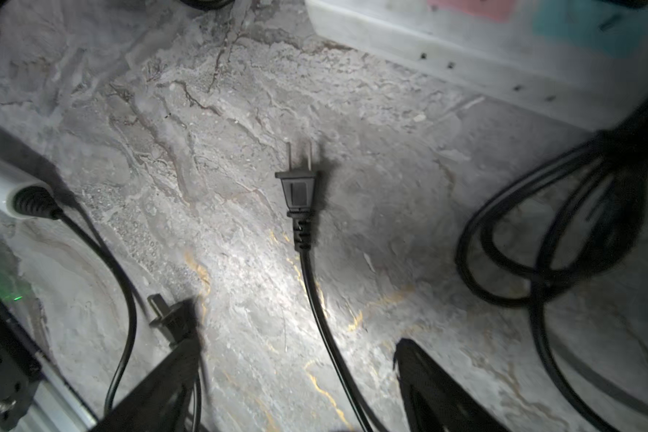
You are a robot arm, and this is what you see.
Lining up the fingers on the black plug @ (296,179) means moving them 0.7 centimetres left and 4.3 centimetres up.
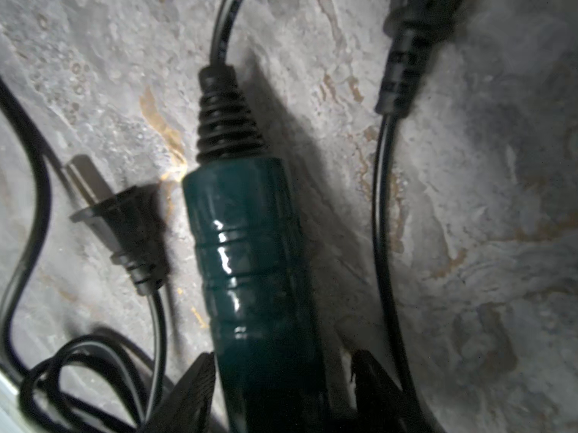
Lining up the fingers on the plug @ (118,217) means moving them 6.6 centimetres left and 4.8 centimetres up.
